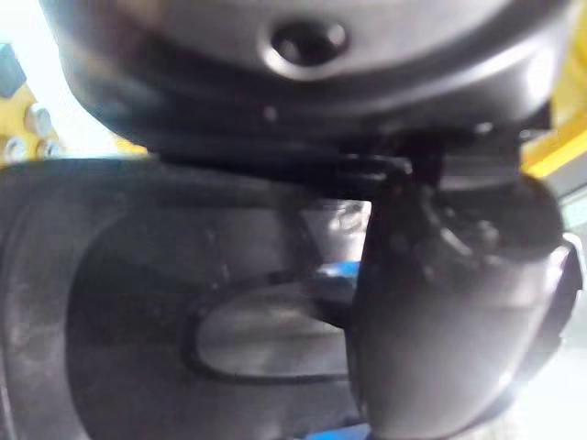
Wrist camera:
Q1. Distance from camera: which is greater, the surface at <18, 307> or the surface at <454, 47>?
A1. The surface at <18, 307>

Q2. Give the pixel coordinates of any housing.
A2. <164, 311>

